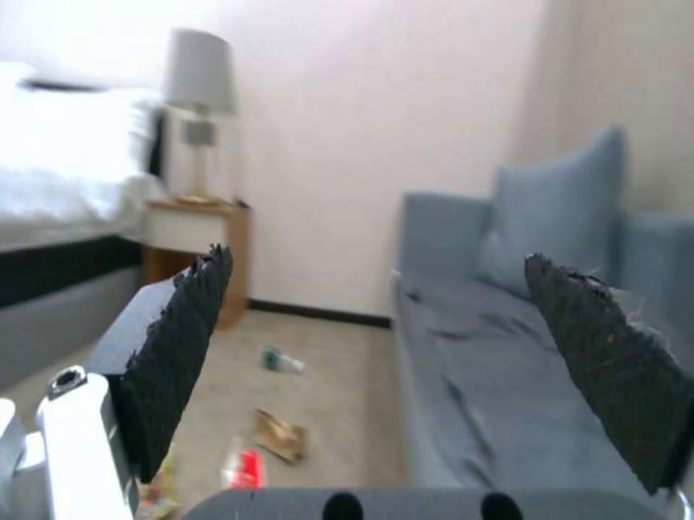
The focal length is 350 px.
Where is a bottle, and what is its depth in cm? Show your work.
Pixel: (273, 360)
Opposite edges: (261, 355), (302, 371)
Apparent size = √((302 - 261)² + (371 - 355)²) = 44 px
True size ≈ 17.0 cm
Depth = focal length · true size / apparent size = 350 · 17.0 / 44 = 135.2 cm
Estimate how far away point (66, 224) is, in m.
1.254
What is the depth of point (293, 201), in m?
1.957
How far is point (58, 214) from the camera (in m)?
1.216
